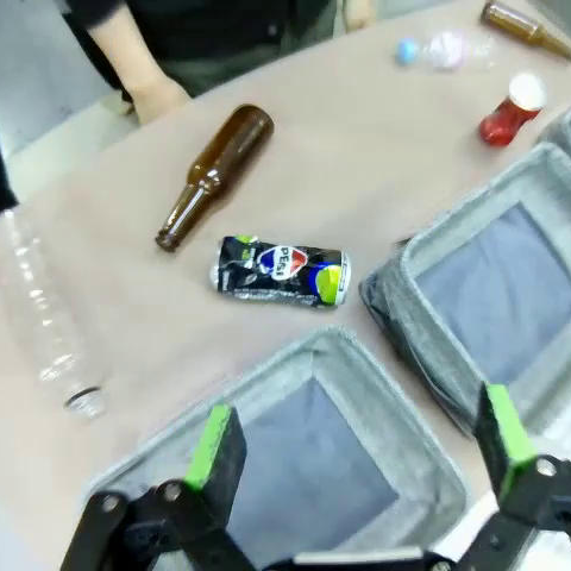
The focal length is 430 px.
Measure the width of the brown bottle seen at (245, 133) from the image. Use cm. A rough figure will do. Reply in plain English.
Something like 5 cm.

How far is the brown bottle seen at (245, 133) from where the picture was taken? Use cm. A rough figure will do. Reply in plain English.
About 46 cm.

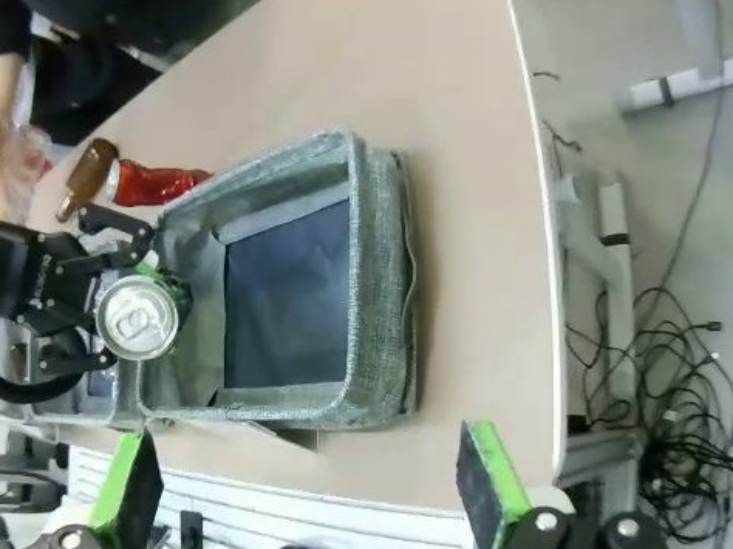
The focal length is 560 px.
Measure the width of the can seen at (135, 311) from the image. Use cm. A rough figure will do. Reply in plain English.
Something like 6 cm.

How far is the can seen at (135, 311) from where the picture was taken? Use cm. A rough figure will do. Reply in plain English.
About 36 cm.

